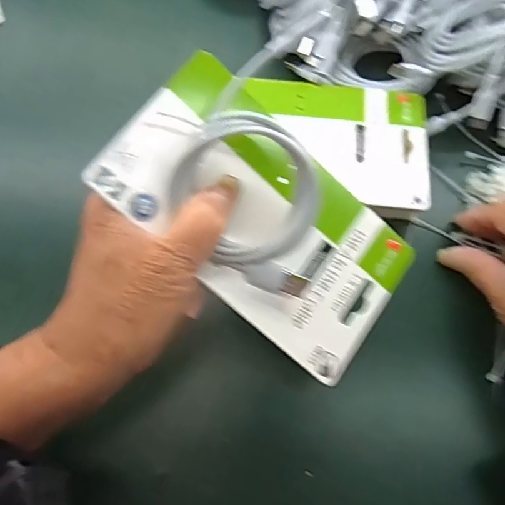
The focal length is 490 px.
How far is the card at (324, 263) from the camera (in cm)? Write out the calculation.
Endpoints: (134, 114), (377, 322)
True size ≈ 18.5 cm
Apparent size = √((377 − 134)² + (322 − 114)²) = 320 px
Depth = focal length × true size ÷ apparent size = 490 × 18.5 ÷ 320 = 28.3 cm
